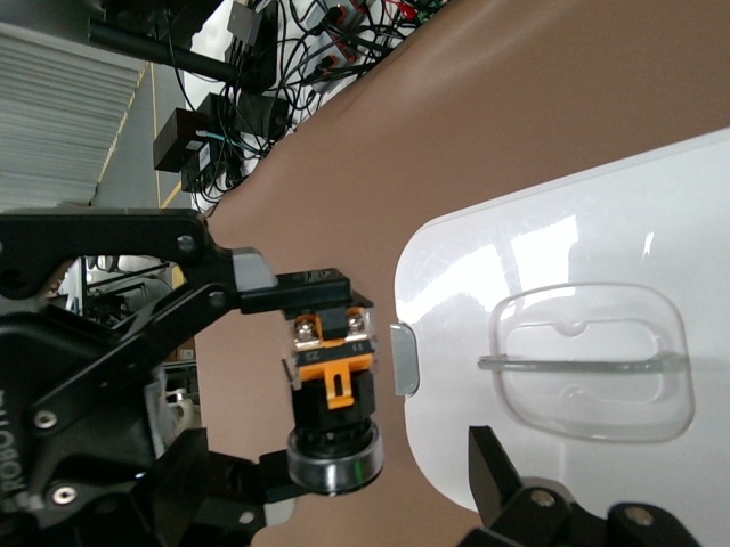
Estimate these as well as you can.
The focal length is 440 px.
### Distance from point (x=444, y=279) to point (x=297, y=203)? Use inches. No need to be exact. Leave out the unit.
21

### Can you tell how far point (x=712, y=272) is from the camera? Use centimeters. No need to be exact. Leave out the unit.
23

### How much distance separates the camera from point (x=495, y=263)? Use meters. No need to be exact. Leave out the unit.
0.33

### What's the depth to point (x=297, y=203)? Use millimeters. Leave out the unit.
838

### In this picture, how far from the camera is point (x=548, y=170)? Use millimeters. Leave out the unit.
453

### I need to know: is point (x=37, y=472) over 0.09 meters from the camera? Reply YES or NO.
YES

